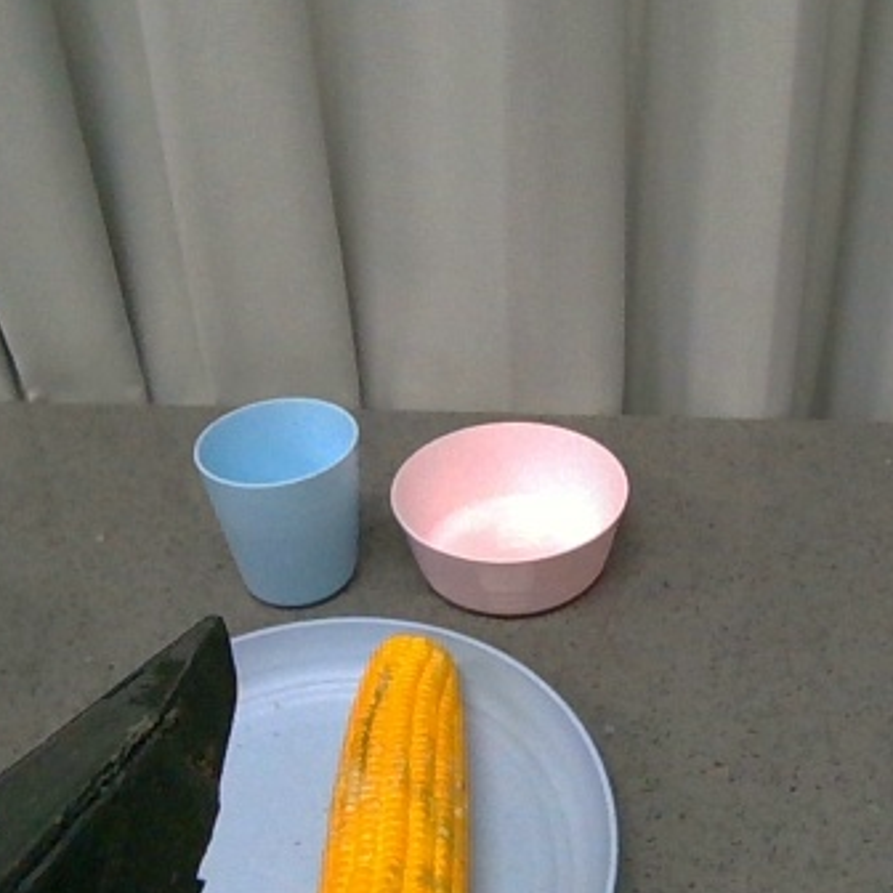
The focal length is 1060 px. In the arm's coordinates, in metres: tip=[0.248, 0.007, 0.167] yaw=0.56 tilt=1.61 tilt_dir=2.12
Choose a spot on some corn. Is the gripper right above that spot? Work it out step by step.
Corn: pixel (397, 851)
Spot straight below the gripper: below the image
Offset right in the image ≈ -0.068 m
Offset up in the image ≈ 0.161 m
Image right, in the arm's axes = (cos(yaw), sin(yaw)) = (cos(0.56), sin(0.56)) = (0.847, 0.531)
Image up, in the arm's axes = (-sin(yaw), cos(yaw)) = (-0.531, 0.847)
Move = offset right × image right + offset up × image up = -0.068 × (0.847, 0.531) + 0.161 × (-0.531, 0.847) = (-0.143, 0.100) m
Target = tip + move = (0.248, 0.007) + (-0.143, 0.100) = (0.105, 0.107) m
Distance to move = √((-0.143)² + 0.100²) = 0.174 m
Lined up (within 0.02 m)? 0.174 ≥ 0.02, so no
